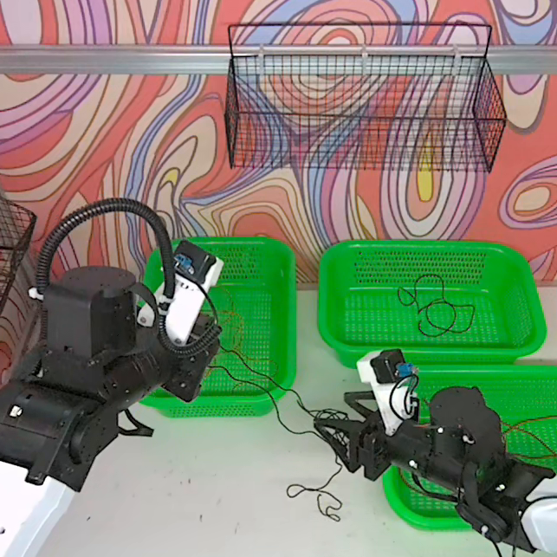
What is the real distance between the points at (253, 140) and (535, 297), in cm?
55.1
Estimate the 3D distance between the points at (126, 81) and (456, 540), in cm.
84.6
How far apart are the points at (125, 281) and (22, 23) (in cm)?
62.4
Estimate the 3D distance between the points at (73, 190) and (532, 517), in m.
0.918
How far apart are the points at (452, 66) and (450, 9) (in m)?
0.078
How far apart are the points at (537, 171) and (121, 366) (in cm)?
86.0
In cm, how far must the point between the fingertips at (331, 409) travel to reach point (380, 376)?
12.2
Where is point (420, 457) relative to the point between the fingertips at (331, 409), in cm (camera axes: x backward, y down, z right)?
9.7, 4.5, 9.8
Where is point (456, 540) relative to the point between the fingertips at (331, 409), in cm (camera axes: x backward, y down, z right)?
-10.4, 19.8, 18.2
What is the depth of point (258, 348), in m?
1.134
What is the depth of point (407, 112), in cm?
103.0
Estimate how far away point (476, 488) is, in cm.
65.0
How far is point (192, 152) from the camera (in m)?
1.064
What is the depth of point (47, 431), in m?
0.445
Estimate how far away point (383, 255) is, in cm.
119.2
